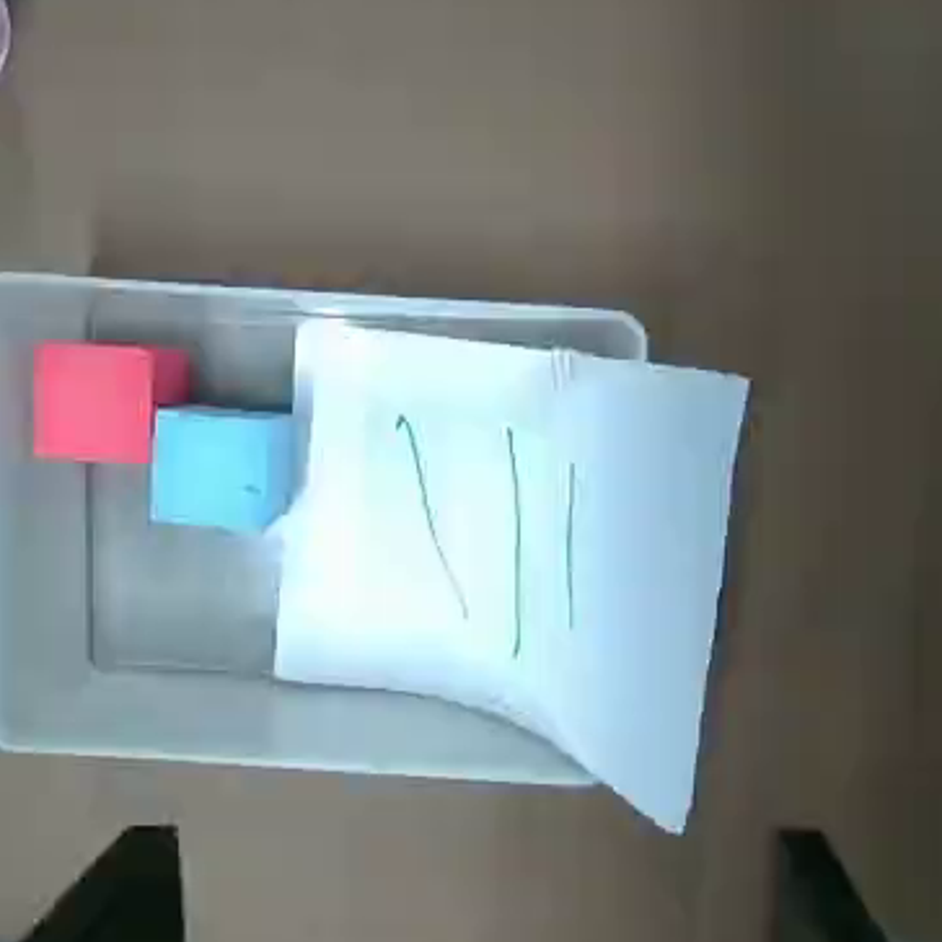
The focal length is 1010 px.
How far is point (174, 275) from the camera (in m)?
0.57
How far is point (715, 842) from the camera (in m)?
0.63
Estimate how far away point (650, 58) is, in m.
0.55
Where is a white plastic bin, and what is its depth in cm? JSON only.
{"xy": [37, 712], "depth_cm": 53.6}
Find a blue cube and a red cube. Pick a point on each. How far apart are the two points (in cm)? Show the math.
Blue cube: pixel (218, 467), depth ≈ 52.8 cm
Red cube: pixel (94, 399), depth ≈ 51.9 cm
Gap in the image plane ≈ 7.1 cm
Depth gap = 52.8 − 51.9 = 0.9 cm
Straight-line distance = √(gap in the image plane² + depth gap²) = √(7.1² + 0.9²) = 7.2 cm
